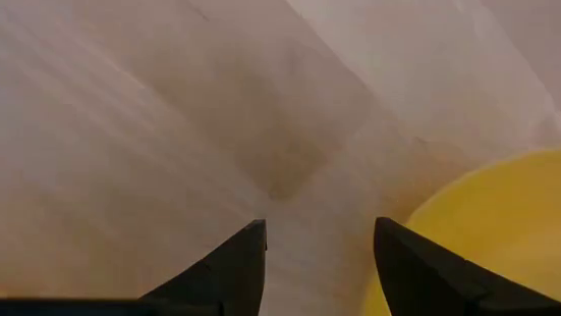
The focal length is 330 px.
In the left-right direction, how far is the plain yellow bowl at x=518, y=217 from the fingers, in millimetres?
Right 83 mm.

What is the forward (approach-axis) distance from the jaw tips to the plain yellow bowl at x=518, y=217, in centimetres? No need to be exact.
Approximately 2 cm.

